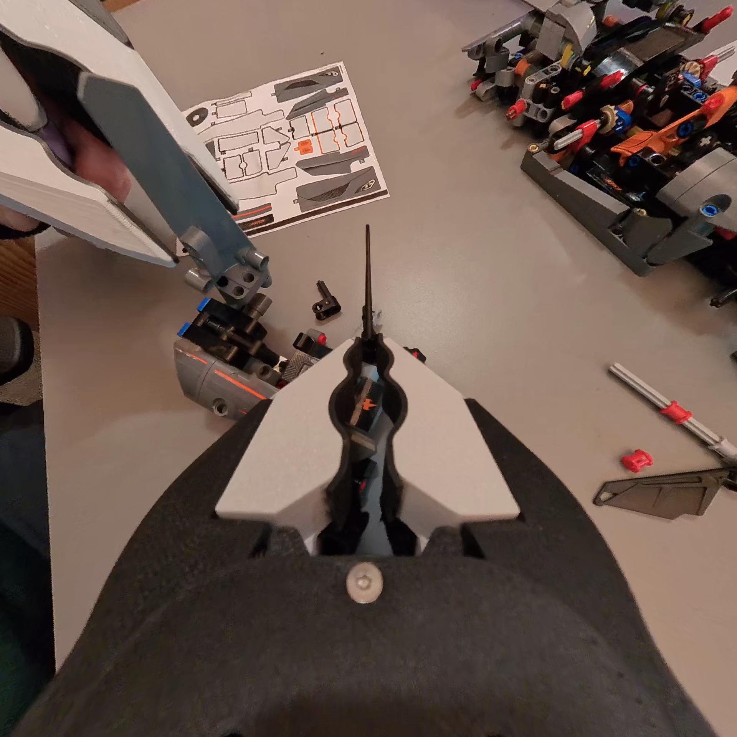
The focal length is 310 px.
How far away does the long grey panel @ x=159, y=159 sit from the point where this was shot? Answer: ~8.4 cm
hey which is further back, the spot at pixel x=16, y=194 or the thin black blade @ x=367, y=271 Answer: the thin black blade @ x=367, y=271
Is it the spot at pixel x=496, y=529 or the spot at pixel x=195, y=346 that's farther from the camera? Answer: the spot at pixel x=195, y=346
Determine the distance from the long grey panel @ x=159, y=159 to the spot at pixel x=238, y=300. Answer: ~6.2 cm
